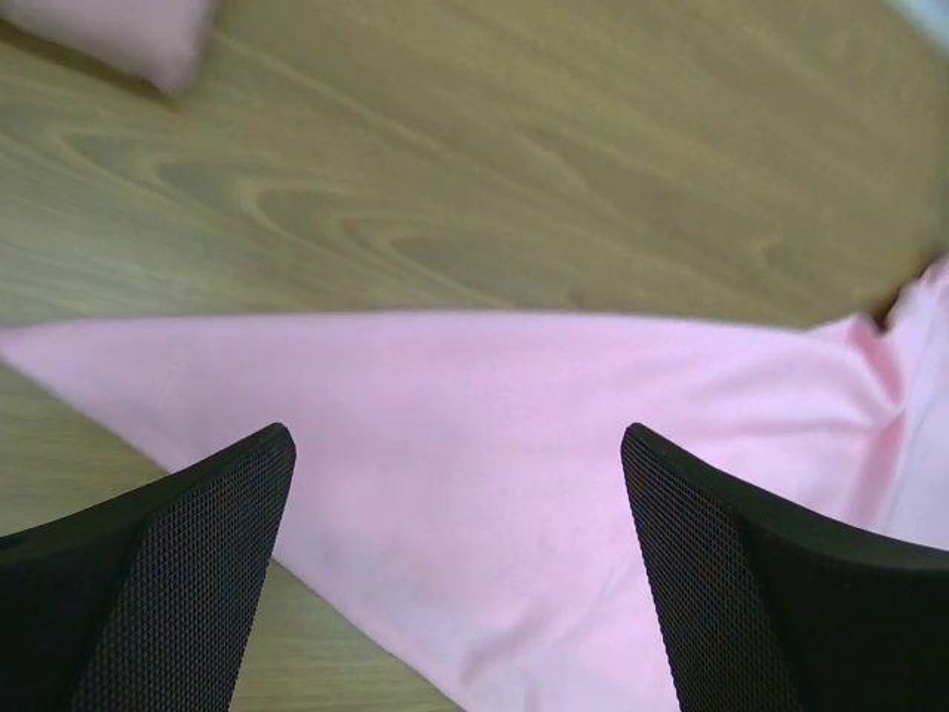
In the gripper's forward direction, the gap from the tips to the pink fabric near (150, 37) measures 0.12 m.
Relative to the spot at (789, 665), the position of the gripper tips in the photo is higher.
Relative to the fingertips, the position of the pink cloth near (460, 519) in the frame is lower.
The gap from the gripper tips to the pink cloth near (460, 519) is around 0.13 m.
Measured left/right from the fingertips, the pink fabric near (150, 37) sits 0.10 m to the left.
